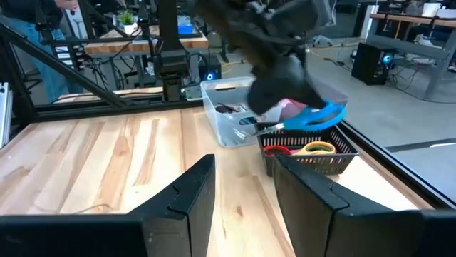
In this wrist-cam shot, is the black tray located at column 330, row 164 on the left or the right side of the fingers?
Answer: Right
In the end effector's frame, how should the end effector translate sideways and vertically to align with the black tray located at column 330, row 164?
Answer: Right 159 millimeters; down 138 millimeters
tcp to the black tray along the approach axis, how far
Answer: 242 millimeters
